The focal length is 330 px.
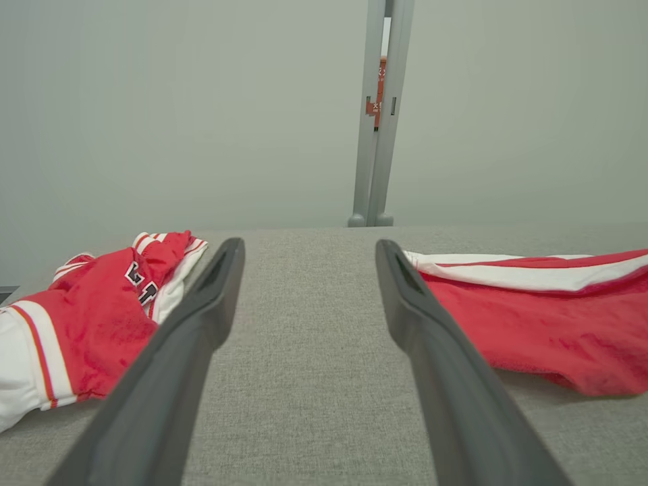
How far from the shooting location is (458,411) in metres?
0.059

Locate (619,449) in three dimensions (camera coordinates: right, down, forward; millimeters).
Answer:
(184, 129, 211)

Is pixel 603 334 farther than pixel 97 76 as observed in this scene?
No

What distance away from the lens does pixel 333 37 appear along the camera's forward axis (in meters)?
0.587

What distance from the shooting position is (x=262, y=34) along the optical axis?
567 mm

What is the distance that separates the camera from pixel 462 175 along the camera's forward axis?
755 mm

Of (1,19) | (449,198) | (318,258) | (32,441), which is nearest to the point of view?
(32,441)

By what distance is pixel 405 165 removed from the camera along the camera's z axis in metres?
0.729

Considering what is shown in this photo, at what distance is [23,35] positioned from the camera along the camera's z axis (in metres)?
0.505

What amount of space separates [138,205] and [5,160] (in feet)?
0.891

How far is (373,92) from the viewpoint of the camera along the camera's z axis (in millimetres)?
645

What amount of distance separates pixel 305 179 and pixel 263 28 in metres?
0.295

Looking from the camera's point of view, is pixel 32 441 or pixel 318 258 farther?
pixel 318 258

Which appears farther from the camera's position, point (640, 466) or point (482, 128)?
point (482, 128)

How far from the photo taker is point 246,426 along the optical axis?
0.210 m

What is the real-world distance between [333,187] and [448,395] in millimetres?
687

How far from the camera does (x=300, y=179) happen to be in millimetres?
713

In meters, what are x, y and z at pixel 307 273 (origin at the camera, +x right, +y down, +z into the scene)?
(-0.018, 0.032, 0.348)

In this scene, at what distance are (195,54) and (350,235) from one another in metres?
0.448

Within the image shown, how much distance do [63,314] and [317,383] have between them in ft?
0.652

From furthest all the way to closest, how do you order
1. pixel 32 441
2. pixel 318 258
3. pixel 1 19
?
pixel 1 19
pixel 318 258
pixel 32 441

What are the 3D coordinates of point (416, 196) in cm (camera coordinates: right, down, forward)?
(21.0, -10.7, 77.1)

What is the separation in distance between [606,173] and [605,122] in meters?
0.130
